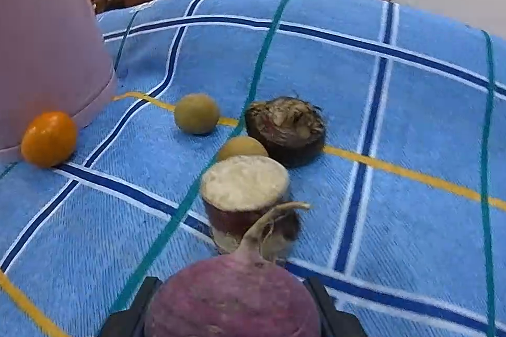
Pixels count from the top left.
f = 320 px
Seen from the camera, the orange lies at a depth of 17.8 cm.
The breadth of the small round tan fruit @ (195, 114) is about 2.8 cm.
A string stretched from the small round tan fruit @ (195, 114) to the blue checked cloth @ (396, 78) would measure 12.9 cm.
The small round tan fruit @ (195, 114) sits 18.6 cm from the camera.
